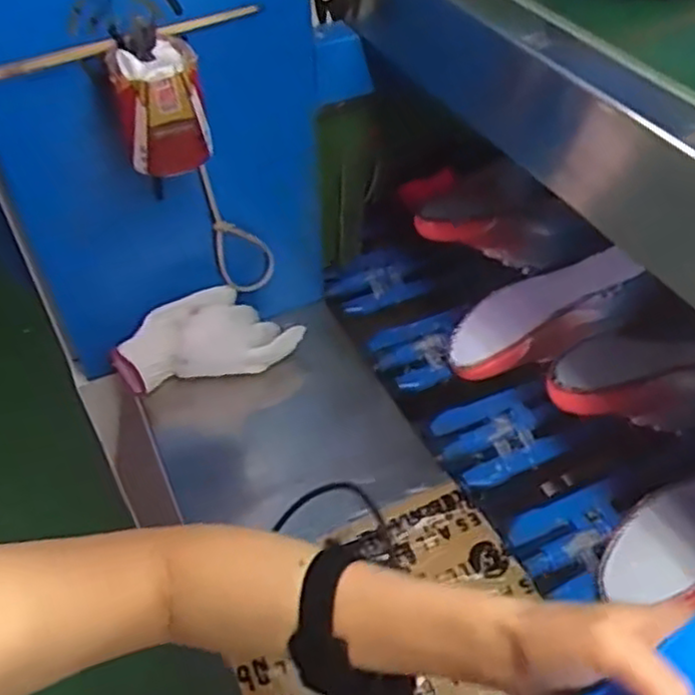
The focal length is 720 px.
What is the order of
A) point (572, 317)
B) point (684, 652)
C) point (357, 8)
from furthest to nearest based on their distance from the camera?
1. point (572, 317)
2. point (357, 8)
3. point (684, 652)

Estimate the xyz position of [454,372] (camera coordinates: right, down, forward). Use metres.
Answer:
(0.117, 0.027, 0.782)

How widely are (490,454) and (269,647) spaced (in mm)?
373

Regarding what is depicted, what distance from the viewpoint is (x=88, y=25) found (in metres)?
0.578

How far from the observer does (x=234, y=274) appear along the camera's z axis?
0.762m

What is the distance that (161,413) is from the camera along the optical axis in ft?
2.588

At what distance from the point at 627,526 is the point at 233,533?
0.378 m

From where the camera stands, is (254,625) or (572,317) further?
(572,317)

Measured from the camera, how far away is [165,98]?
1.731ft

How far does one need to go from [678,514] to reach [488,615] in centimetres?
35.4

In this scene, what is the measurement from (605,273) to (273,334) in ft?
1.207

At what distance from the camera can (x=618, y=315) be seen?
0.773 m

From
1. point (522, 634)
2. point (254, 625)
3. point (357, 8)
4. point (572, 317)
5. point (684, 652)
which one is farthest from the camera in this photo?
point (572, 317)

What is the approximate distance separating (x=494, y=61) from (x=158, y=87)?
31.3 centimetres

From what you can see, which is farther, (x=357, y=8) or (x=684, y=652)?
(x=357, y=8)

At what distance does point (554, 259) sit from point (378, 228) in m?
0.258

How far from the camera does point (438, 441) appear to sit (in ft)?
2.442

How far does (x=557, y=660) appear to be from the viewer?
320mm

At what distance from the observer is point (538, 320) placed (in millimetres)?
777

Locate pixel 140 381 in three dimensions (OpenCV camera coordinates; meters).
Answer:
(-0.208, 0.034, 0.727)

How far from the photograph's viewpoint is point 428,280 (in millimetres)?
928

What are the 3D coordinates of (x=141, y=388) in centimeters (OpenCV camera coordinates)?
(-20.8, 4.2, 73.3)

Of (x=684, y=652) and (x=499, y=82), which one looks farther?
(x=499, y=82)
